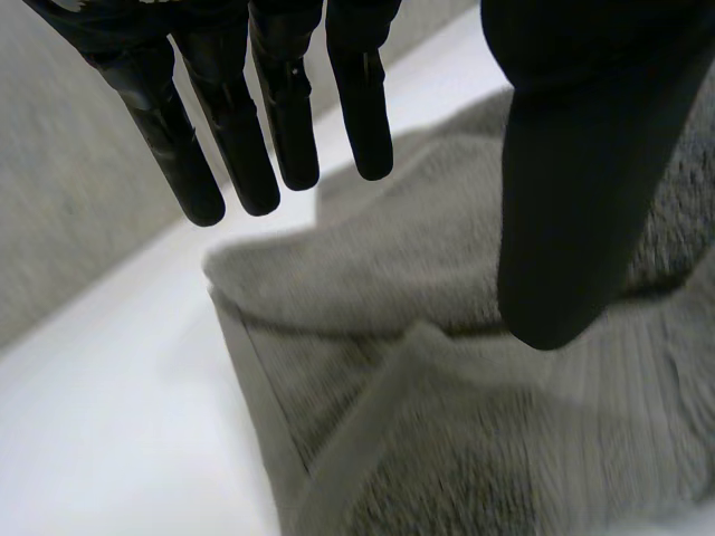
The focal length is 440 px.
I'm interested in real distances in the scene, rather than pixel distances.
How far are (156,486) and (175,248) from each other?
351 mm

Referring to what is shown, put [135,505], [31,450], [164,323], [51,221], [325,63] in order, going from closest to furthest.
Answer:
[135,505] < [31,450] < [164,323] < [51,221] < [325,63]

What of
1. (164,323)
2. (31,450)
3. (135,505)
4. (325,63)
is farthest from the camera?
(325,63)

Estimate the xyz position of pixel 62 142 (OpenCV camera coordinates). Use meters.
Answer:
(-0.380, -0.166, 0.557)

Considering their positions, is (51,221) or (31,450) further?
(51,221)

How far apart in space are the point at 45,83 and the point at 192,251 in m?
0.270

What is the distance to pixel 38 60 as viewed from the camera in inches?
20.79

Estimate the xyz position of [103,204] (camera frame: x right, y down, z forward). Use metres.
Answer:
(-0.350, -0.092, 0.597)

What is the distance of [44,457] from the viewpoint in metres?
0.374

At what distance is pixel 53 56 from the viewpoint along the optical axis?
1.758ft

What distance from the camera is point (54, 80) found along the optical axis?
0.540m

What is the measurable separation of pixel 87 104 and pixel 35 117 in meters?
0.062

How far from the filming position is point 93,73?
56.2 centimetres

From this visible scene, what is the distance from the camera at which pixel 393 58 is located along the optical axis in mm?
825

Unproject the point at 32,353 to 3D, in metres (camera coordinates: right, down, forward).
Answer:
(-0.395, 0.099, 0.527)

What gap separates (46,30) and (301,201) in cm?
37.0

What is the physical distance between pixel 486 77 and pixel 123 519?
0.646 meters

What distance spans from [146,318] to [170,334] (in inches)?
2.31

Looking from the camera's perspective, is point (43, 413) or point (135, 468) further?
point (43, 413)

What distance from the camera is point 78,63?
1.812 ft

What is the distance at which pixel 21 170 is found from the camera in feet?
1.768

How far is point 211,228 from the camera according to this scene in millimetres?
597
